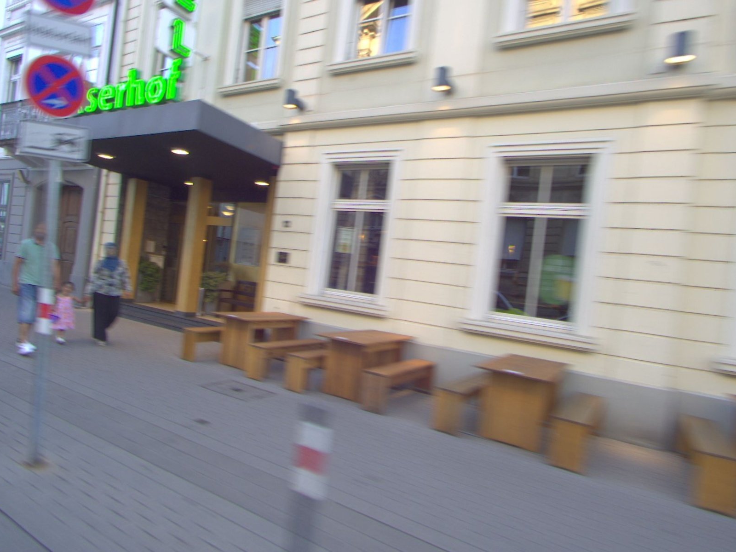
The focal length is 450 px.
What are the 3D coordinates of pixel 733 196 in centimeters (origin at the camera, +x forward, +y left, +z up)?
(516, -410, 86)

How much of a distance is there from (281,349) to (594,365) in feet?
13.7

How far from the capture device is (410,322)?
6871mm

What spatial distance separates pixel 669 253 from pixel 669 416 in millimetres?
1801

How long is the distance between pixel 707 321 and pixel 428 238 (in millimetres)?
3531

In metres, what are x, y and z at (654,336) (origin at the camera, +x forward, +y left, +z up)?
(5.30, -3.34, -0.69)

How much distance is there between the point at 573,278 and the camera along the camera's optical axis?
597 centimetres

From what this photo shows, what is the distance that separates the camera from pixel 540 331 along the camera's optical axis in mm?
5980

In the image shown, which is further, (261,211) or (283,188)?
(261,211)

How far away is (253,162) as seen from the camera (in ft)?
27.2

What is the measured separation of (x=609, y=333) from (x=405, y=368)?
8.31ft

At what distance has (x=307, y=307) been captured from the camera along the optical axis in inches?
310

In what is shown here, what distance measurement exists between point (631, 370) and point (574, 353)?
633mm

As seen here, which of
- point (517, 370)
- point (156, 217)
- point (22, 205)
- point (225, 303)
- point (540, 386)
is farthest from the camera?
point (22, 205)

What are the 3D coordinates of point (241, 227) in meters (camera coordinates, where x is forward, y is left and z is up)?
(11.25, 3.14, 1.16)

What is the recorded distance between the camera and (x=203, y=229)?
1007 centimetres

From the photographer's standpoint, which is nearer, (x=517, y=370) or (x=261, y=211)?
(x=517, y=370)

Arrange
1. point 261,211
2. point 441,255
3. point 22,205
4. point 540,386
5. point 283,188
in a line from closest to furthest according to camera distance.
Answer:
point 540,386 < point 441,255 < point 283,188 < point 261,211 < point 22,205

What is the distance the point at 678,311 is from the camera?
5293mm

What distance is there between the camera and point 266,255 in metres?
8.73

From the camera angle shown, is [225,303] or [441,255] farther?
[225,303]

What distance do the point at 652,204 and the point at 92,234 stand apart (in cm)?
1217

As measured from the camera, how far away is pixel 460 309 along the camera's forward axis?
651cm
